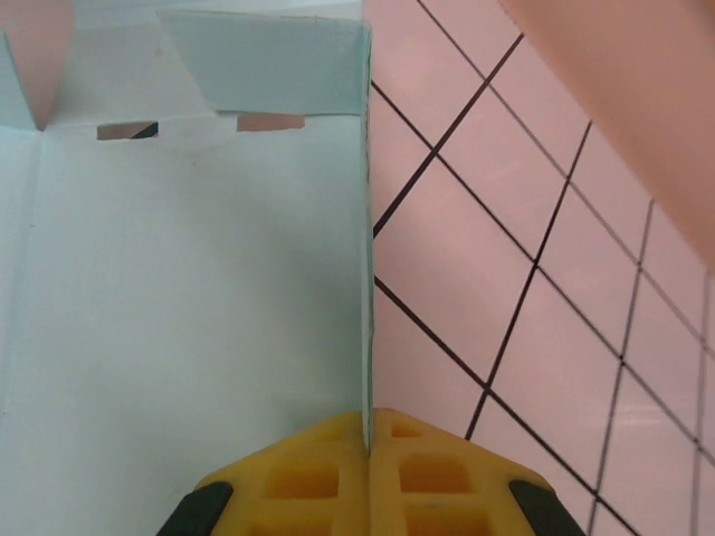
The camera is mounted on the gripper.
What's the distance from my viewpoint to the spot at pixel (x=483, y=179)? 29 centimeters
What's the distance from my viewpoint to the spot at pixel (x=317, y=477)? 7 centimeters
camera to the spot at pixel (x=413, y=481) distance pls 7 centimeters
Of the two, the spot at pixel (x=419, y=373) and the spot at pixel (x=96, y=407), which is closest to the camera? The spot at pixel (x=96, y=407)
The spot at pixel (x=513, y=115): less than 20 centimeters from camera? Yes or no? No
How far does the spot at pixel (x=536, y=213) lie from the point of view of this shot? 31 centimeters
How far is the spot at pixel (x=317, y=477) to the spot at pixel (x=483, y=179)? 25 centimeters
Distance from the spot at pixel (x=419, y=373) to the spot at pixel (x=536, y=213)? 16 centimeters
